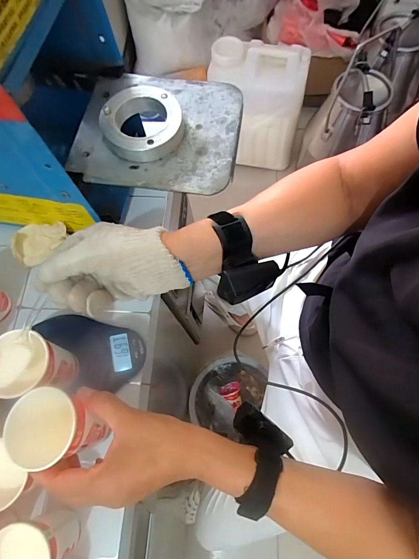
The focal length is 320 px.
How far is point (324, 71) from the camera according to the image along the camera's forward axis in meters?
1.371

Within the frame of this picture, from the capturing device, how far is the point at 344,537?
0.858 feet

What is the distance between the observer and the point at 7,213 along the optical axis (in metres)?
0.487

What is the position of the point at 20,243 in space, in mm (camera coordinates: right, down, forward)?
(-284, -53, 496)

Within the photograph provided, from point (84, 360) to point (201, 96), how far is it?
38.0cm

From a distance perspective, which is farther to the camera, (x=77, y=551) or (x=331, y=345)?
(x=77, y=551)

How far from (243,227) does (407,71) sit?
129.2 centimetres

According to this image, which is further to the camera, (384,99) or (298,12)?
(298,12)

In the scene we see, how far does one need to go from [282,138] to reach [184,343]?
2.962ft

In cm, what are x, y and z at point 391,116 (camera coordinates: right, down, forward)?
(72.9, -64.9, 125.6)

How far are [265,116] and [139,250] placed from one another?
43.30 inches

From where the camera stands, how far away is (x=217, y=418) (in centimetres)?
90.7

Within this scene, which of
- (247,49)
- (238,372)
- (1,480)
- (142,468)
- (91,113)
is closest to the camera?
(142,468)

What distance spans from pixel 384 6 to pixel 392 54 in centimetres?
20.1

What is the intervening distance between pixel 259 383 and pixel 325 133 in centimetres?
86.8

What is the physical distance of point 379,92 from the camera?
39.09 inches

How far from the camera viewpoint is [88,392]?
1.019ft

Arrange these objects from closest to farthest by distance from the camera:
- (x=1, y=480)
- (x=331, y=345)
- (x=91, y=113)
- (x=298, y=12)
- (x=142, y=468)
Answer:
(x=142, y=468), (x=331, y=345), (x=1, y=480), (x=91, y=113), (x=298, y=12)

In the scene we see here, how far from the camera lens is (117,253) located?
12.16 inches

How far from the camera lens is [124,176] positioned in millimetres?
392

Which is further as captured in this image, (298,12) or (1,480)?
(298,12)

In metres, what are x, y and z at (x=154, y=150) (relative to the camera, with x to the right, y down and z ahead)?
(-0.064, -0.153, 0.388)

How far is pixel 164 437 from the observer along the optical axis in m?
0.281
